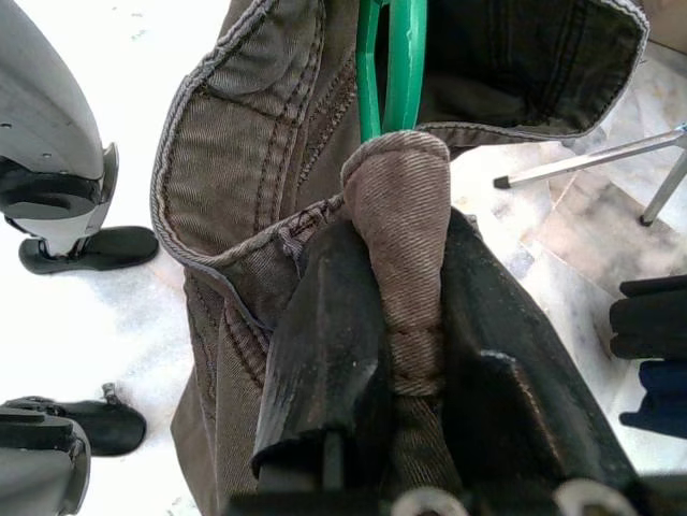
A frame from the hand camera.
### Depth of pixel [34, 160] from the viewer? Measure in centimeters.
approximately 29.8cm

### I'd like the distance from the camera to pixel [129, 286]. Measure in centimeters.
approximately 67.0cm

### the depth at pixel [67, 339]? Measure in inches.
approximately 24.5in

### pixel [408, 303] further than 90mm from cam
no

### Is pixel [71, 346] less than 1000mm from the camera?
yes

